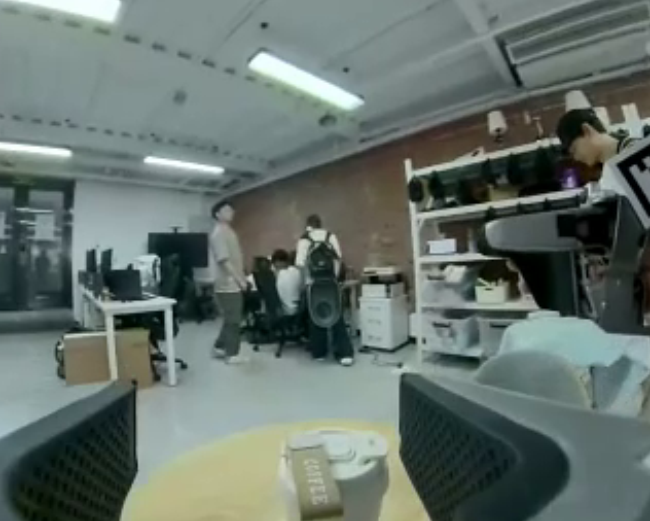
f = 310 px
Give me the depth of point 276,60. Answer: ~2.00 m
What's the distance to point 408,169 from the camera position? Answer: ~3.14 m
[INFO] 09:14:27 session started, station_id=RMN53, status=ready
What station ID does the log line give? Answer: The station ID is RMN53.
Give the depth of point 120,134 relative to the camera. Answer: ~3.54 m
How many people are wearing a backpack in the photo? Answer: One person is wearing a backpack.
How much more depth does point 340,229 have than the tan strap located at 315,482? Answer: ~4.35 m
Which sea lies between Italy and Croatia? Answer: The Adriatic Sea
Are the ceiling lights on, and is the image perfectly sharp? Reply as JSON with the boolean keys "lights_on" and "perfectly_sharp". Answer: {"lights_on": true, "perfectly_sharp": false}
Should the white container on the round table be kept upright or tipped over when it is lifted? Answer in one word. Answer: Upright
